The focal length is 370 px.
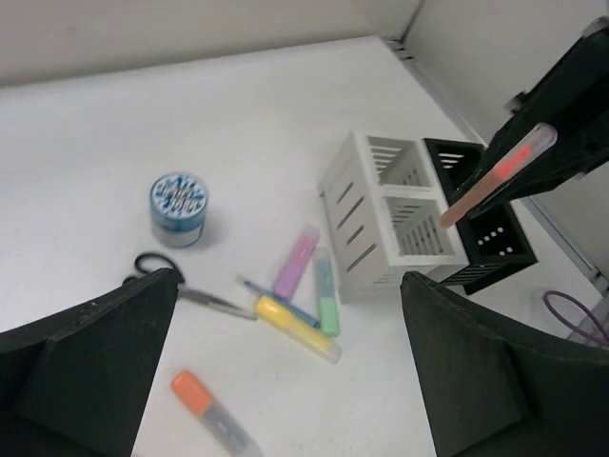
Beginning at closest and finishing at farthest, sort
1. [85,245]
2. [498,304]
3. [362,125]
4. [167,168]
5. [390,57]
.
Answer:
1. [85,245]
2. [167,168]
3. [498,304]
4. [362,125]
5. [390,57]

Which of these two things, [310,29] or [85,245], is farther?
[310,29]

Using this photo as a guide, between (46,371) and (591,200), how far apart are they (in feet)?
2.97

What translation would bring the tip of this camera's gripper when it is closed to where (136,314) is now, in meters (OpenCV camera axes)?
(-0.045, 0.008, -0.036)

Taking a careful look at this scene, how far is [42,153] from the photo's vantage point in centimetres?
46.7

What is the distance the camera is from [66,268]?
0.41 m

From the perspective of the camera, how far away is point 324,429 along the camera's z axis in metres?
0.41

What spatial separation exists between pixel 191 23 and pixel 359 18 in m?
0.37

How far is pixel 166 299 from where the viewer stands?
138mm

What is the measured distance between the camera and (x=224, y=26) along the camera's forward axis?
60.4 centimetres

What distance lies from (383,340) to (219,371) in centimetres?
21.4

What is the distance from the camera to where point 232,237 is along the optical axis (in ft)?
1.61

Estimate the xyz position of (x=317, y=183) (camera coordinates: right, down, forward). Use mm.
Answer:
(26, -79, 578)

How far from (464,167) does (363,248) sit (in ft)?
0.77

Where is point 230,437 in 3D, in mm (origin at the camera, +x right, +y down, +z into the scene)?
(-71, 205, 373)

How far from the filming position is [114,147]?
0.50 metres

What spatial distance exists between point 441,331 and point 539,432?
42 mm

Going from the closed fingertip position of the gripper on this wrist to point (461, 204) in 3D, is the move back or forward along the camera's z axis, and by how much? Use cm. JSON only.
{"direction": "forward", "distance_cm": 11.1}

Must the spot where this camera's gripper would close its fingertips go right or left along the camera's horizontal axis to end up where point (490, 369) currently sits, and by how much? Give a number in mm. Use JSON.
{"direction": "right", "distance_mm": 47}

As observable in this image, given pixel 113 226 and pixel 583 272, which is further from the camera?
pixel 583 272

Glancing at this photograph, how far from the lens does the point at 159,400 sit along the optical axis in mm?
380

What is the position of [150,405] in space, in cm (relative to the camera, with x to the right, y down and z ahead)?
(-15.3, 17.4, 37.5)

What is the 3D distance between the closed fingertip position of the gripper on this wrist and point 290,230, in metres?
0.38

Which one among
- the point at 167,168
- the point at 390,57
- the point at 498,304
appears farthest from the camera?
the point at 390,57

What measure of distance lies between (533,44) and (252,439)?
32.25 inches

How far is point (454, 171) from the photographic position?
1.849 ft

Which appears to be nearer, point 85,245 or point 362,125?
point 85,245
